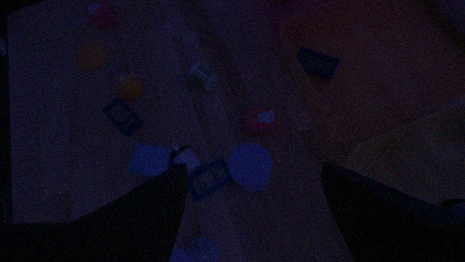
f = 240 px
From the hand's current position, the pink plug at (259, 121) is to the right.
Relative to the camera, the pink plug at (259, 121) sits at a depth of 319 millimeters.
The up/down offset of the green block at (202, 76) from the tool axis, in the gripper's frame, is 7 millimeters up.
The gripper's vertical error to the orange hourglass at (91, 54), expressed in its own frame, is 41 millimeters up.
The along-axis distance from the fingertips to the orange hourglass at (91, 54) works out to 226 millimeters.
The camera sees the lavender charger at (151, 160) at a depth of 326 millimeters.
